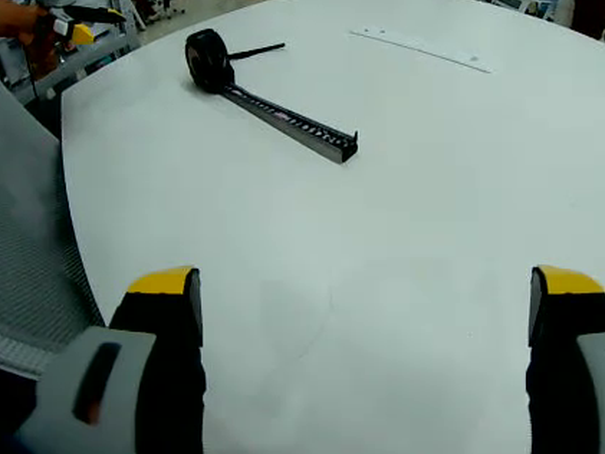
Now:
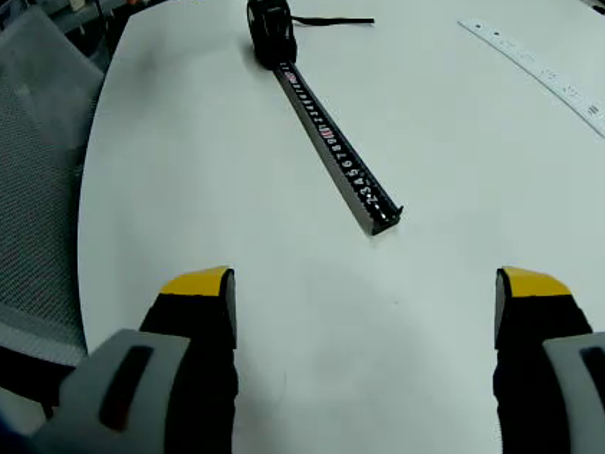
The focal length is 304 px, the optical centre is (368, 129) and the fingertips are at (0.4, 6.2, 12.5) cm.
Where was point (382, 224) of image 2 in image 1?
[347, 152]
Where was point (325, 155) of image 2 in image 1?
[286, 129]
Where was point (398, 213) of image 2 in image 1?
[355, 140]
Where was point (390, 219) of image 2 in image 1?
[350, 146]
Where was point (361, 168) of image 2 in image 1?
[316, 126]
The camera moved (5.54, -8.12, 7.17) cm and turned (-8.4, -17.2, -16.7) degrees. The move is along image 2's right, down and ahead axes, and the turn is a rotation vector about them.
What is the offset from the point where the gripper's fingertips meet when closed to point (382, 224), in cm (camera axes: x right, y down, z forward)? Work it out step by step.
Match in image 1: (347, 152)
Lens distortion: small
Corrected for the turn = (347, 152) rotated by (8.4, 17.2, 16.7) degrees = (439, 114)
Shift in y = 114 − 224 = -110 px
Pixels from centre = 114 − 129 = -15 px
Depth = (focal length × move down − pixels from centre × move ahead) / shift = (304 × (-8.12) − (-15) × 7.17) / (-110) = (-2468.48 − (-107.55)) / (-110) = -2360.93 / (-110) = 21.5 cm
Right of the camera ≈ 1.1 cm
Down from the camera ≈ 7.0 cm
Offset = (right, down, depth) − fingertips = (1.1, 7.0, 21.5) − (0.4, 6.2, 12.5) = (0.7, 0.8, 9.0) cm
Between the fingers? no
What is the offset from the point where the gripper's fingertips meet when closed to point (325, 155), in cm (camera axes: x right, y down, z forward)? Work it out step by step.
Match in image 1: (286, 129)
Lens distortion: small
Corrected for the turn = (286, 129) rotated by (8.4, 17.2, 16.7) degrees = (387, 75)
Shift in y = 75 − 155 = -80 px
Pixels from centre = 75 − 129 = -54 px
Depth = (focal length × move down − pixels from centre × move ahead) / shift = (304 × (-8.12) − (-54) × 7.17) / (-80) = (-2468.48 − (-387.18)) / (-80) = -2081.3 / (-80) = 26.0 cm
Right of the camera = (x − centre x) × depth / focal length = (325 − 368) × 26.0 / 304 = -3.7 cm
Down from the camera = (y − centre y) × depth / focal length = (155 − 129) × 26.0 / 304 = 2.2 cm
Offset = (right, down, depth) − fingertips = (-3.7, 2.2, 26.0) − (0.4, 6.2, 12.5) = (-4.1, -4.0, 13.5) cm
Between the fingers? no
